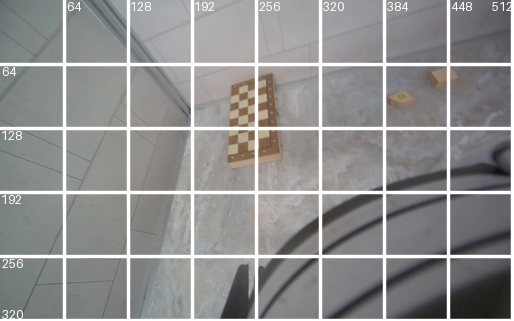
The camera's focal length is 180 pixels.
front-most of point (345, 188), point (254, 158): point (345, 188)
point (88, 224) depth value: 13.4 inches
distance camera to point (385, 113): 14.6 inches
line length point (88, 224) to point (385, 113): 24.5 inches
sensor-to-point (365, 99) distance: 15.7 inches
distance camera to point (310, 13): 14.8 inches
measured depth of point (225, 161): 17.8 inches
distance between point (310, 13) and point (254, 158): 12.1 inches
